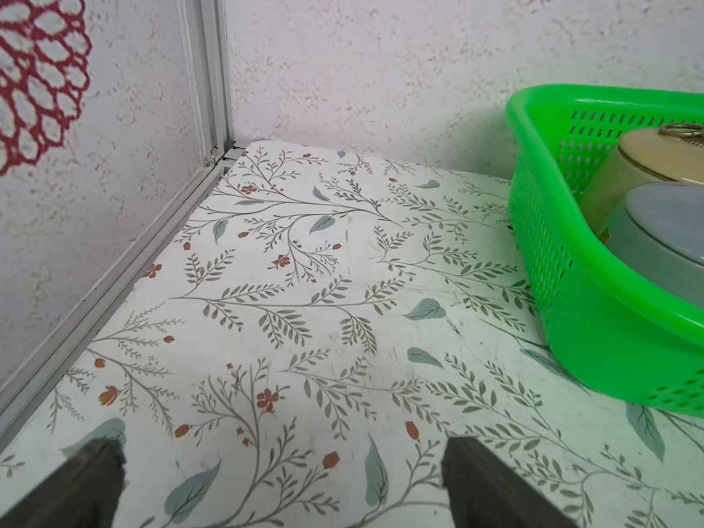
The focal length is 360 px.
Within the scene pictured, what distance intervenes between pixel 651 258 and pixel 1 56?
1.303 feet

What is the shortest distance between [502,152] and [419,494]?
344mm

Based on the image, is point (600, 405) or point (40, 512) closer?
point (40, 512)

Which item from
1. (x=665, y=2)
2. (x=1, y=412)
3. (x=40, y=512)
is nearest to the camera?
(x=40, y=512)

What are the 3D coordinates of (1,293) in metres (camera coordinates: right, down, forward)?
(-0.252, 0.020, 0.219)

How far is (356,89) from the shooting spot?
1.309 feet

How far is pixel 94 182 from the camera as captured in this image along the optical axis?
0.282 metres

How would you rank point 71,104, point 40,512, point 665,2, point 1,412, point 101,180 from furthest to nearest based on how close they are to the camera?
point 665,2 → point 101,180 → point 71,104 → point 1,412 → point 40,512

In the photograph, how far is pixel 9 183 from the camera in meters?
0.211

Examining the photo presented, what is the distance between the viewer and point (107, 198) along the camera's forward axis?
300 millimetres

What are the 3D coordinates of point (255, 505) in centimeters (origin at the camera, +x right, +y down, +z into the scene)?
(-4.9, 11.0, 17.3)

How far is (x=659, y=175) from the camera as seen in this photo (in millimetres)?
260

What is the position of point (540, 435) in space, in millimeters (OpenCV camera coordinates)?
(101, 89, 224)

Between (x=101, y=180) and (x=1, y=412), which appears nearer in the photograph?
(x=1, y=412)

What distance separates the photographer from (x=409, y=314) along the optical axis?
269 mm

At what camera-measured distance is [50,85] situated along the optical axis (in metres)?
0.226

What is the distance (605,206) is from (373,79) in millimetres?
238

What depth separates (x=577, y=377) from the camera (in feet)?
0.797

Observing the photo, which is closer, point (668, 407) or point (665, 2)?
point (668, 407)

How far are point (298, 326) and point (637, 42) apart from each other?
371 mm

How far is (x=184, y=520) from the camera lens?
6.39 inches

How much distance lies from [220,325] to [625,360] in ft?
0.764

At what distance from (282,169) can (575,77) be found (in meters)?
0.291
